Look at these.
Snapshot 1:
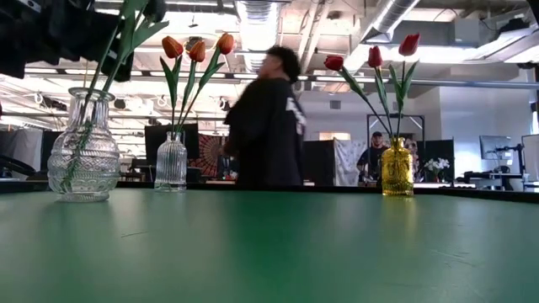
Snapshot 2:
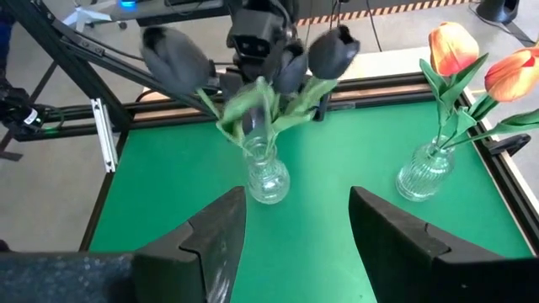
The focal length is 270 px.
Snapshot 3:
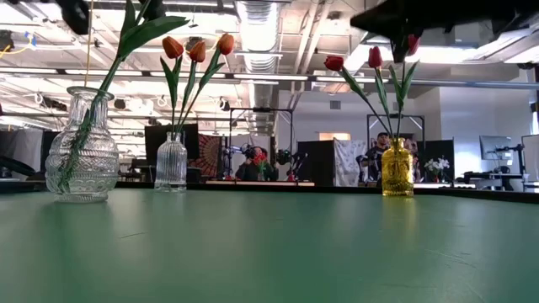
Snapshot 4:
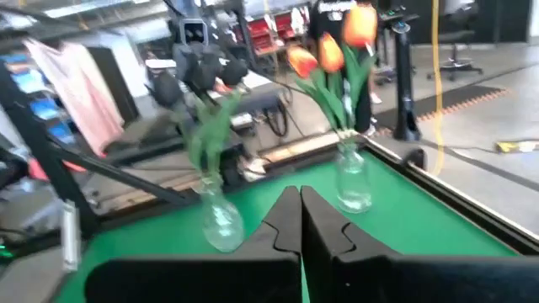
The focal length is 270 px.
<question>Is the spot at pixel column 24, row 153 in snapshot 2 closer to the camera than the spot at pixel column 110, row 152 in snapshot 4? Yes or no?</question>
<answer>No.</answer>
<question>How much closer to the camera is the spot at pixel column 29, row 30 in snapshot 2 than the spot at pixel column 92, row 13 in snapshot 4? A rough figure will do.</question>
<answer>3.85 m.</answer>
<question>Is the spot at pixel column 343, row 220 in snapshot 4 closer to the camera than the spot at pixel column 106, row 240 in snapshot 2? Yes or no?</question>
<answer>Yes.</answer>
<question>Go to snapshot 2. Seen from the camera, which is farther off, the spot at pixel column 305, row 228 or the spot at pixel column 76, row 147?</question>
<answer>The spot at pixel column 76, row 147.</answer>
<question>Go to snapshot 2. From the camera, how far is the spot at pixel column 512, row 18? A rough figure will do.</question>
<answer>Approximately 2.02 m.</answer>
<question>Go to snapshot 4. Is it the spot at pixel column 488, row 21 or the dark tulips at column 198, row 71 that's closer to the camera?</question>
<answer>The dark tulips at column 198, row 71.</answer>
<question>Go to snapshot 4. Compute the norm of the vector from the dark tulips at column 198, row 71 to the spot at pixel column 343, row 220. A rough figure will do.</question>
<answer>Approximately 0.43 m.</answer>
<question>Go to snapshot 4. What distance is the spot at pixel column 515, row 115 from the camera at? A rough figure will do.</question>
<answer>Approximately 2.57 m.</answer>
